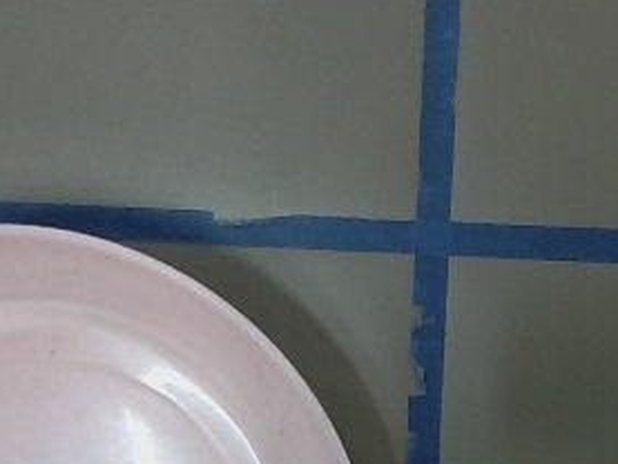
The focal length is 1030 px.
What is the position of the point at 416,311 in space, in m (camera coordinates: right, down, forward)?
(0.031, 0.023, 0.301)

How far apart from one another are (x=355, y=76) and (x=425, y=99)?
2.1cm

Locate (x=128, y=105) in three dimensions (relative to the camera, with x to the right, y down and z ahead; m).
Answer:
(-0.051, -0.036, 0.313)

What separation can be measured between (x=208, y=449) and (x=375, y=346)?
5.9 cm

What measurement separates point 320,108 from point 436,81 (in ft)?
0.11

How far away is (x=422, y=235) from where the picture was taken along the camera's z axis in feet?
0.99

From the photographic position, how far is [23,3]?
1.041 ft

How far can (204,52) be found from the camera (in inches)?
12.19

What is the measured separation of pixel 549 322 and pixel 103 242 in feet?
0.42

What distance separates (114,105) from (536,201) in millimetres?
125

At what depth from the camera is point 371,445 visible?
0.998 feet

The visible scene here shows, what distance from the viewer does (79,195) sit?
31.7 cm

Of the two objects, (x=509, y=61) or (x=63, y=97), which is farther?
(x=63, y=97)

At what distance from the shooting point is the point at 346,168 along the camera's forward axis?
0.997ft

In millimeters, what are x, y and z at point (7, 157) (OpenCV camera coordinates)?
(-87, -21, 320)

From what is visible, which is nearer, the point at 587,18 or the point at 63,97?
the point at 587,18

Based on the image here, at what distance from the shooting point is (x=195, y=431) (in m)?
0.31

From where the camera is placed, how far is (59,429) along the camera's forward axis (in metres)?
0.32

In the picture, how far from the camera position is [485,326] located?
0.30m

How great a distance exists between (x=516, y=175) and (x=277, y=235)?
71 millimetres
